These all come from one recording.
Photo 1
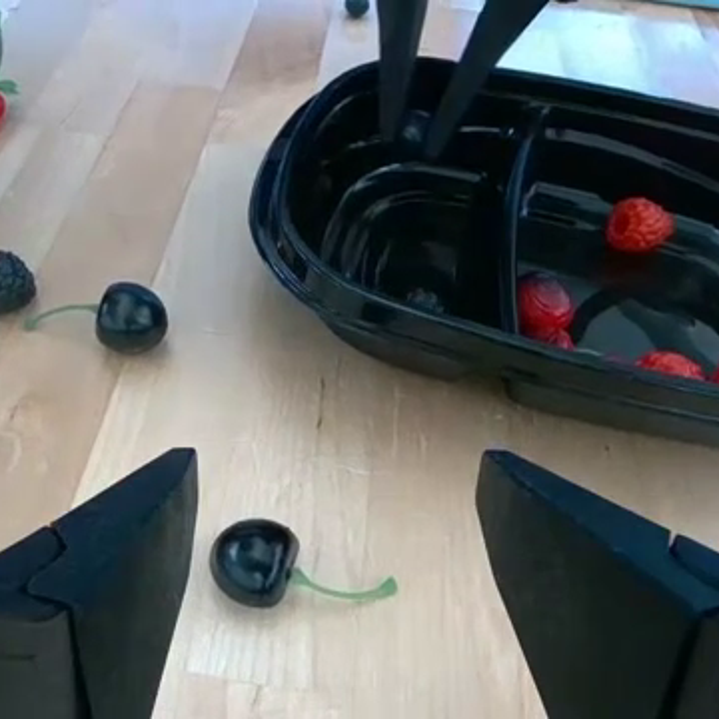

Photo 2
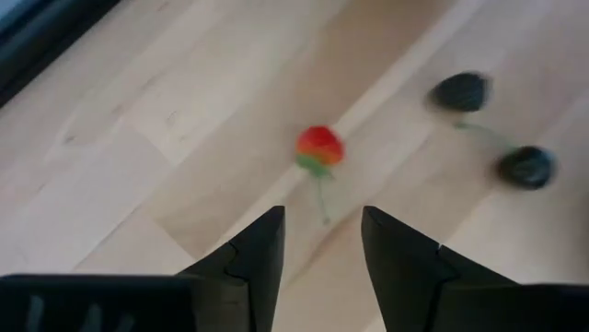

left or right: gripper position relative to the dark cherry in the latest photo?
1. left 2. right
1
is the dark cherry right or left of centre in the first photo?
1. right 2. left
2
